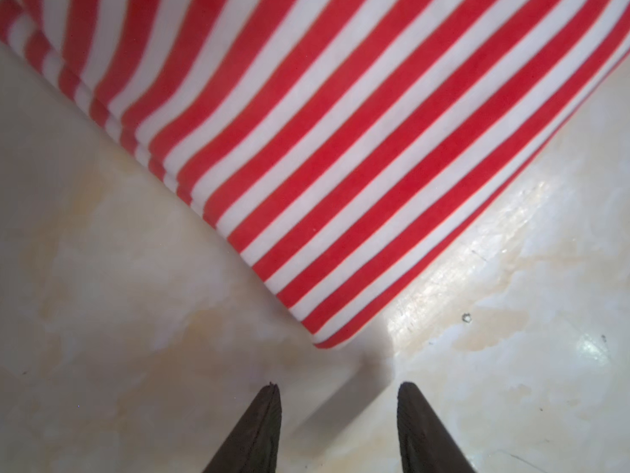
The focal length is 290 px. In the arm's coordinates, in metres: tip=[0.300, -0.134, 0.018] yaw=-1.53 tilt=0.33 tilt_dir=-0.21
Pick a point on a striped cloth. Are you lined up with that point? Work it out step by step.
Striped cloth: pixel (338, 123)
Spot straight below the gripper: (331, 391)
Offset right in the image ≈ 0.001 m
Offset up in the image ≈ 0.084 m
Image right, in the arm's axes = (cos(yaw), sin(yaw)) = (cos(-1.53), sin(-1.53)) = (0.041, -0.999)
Image up, in the arm's axes = (-sin(yaw), cos(yaw)) = (0.999, 0.041)
Move = offset right · image right + offset up · image up = 0.001 · (0.041, -0.999) + 0.084 · (0.999, 0.041) = (0.084, 0.002) m
Target = tip + move = (0.300, -0.134) + (0.084, 0.002) = (0.384, -0.132) m
Distance to move = √(0.084² + 0.002²) = 0.084 m
Lined up (within 0.02 m)? 0.084 ≥ 0.02, so no
